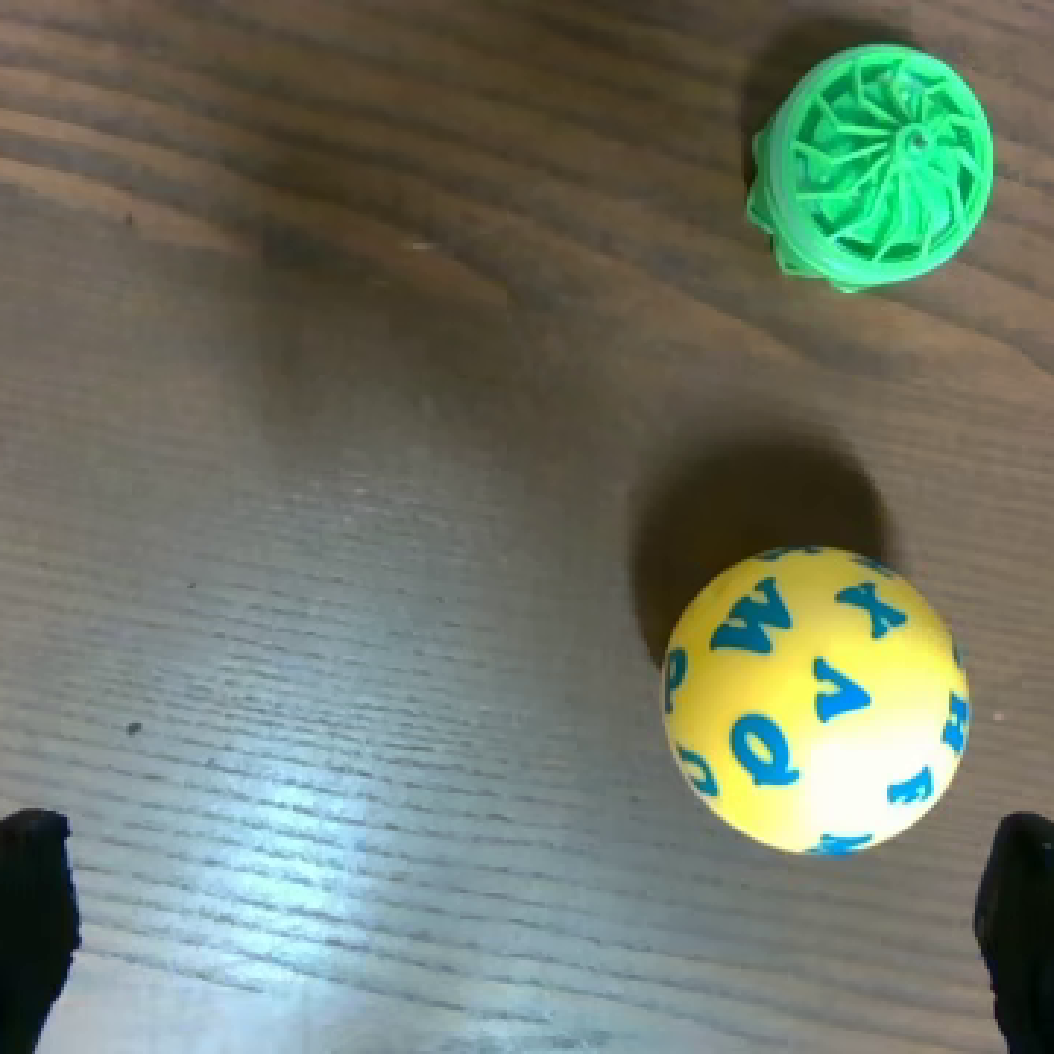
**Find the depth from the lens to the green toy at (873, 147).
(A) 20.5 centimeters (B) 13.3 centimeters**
A

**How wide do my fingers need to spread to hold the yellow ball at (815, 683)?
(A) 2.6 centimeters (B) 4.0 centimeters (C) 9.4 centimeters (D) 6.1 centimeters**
D

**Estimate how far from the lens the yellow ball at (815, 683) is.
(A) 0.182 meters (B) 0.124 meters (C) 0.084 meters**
A

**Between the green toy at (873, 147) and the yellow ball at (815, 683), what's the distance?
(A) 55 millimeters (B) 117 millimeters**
B

